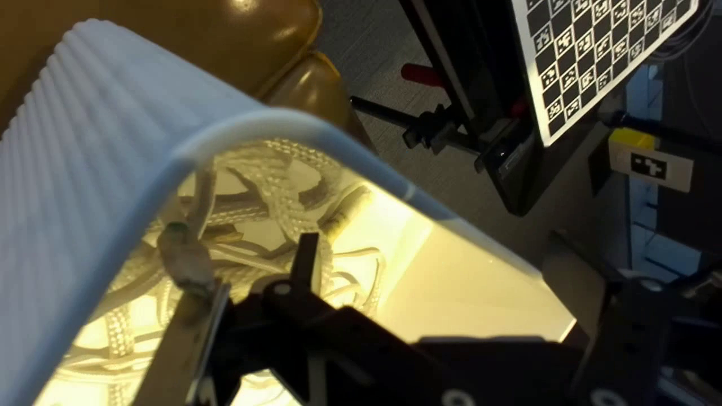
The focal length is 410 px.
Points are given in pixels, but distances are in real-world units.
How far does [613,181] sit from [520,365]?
3.222 meters

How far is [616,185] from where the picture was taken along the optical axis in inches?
114.02

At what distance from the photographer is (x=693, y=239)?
3.101 meters

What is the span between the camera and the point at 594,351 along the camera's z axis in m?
0.082

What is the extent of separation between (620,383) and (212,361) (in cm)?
7.8

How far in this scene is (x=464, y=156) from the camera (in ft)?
5.511

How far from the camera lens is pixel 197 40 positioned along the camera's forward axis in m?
0.228

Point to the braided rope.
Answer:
[280,198]

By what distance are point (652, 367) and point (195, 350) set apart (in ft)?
0.302

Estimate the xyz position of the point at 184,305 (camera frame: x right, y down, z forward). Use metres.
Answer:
(-0.045, 0.026, 0.106)

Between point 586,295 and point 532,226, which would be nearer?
point 586,295

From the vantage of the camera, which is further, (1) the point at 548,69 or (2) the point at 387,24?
(2) the point at 387,24

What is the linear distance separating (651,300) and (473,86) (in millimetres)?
301

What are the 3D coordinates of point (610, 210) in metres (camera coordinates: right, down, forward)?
(1.805, 0.054, 2.991)

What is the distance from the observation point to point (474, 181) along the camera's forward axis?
1.804 m

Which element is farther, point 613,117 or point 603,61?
point 613,117

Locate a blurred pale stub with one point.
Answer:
[186, 259]

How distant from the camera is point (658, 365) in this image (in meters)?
0.080

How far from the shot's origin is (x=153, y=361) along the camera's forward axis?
0.088 metres
